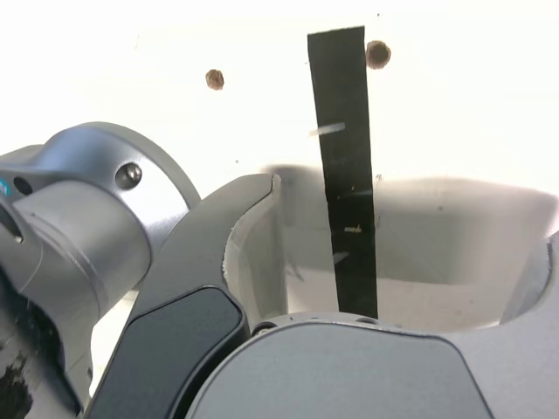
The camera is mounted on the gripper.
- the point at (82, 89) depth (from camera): 167mm
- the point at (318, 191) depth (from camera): 153mm
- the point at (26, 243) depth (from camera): 120mm
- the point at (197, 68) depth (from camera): 142mm
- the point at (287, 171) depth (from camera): 153mm
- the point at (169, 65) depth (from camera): 146mm
